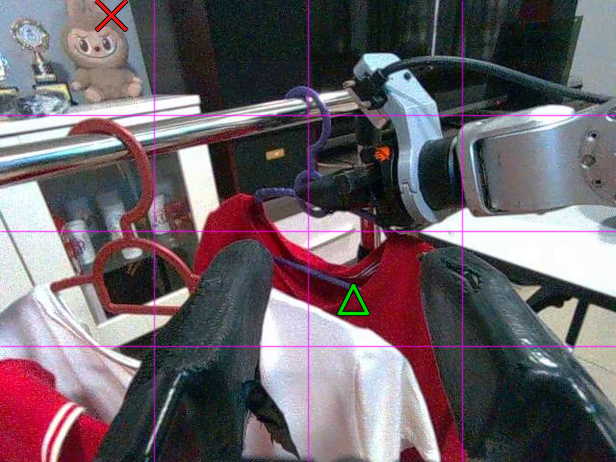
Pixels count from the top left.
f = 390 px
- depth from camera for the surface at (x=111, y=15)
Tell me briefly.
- The depth is 0.925 m.
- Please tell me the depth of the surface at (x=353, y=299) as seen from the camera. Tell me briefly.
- It's 0.320 m away.
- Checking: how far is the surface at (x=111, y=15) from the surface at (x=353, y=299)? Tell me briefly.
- My estimate is 0.975 m.
